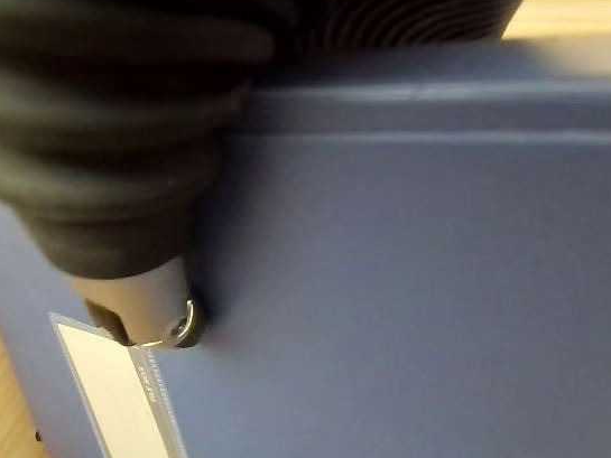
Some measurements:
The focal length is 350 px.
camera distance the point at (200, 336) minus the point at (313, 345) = 23 millimeters
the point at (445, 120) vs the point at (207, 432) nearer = the point at (445, 120)
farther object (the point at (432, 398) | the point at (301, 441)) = the point at (301, 441)
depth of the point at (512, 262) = 76 millimeters
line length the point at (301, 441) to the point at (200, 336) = 53 millimeters
